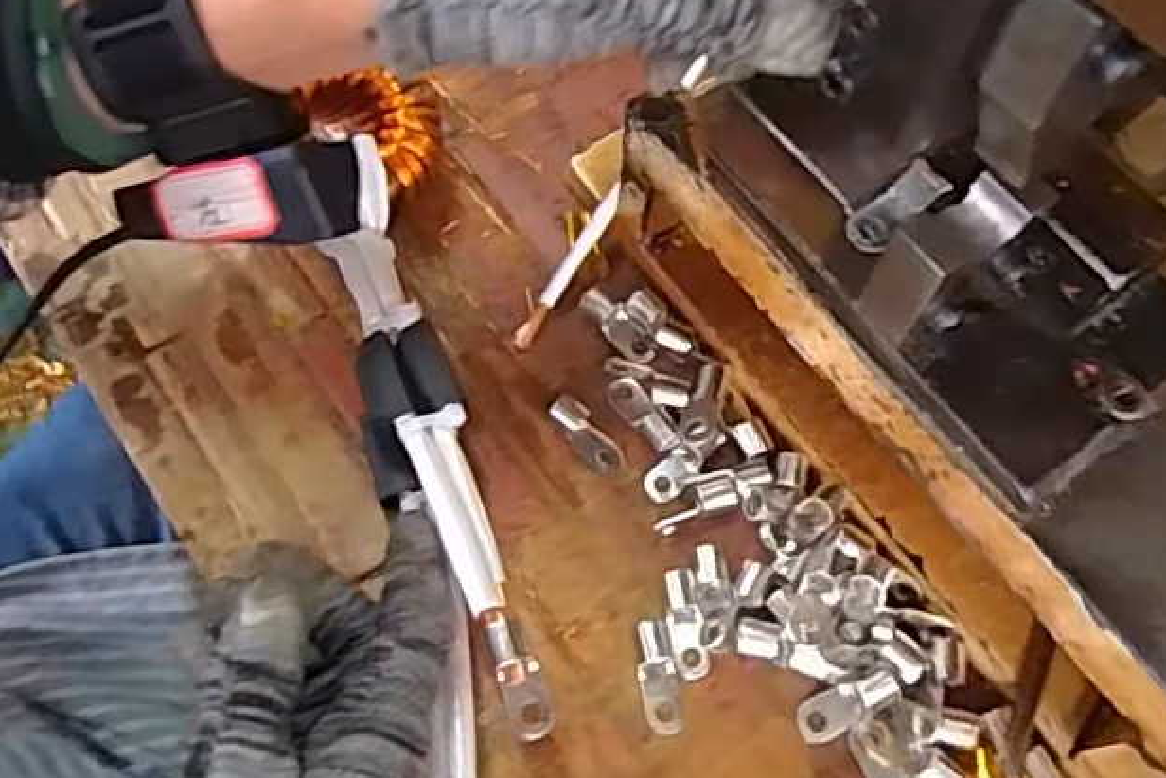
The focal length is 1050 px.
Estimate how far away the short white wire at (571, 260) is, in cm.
39.3
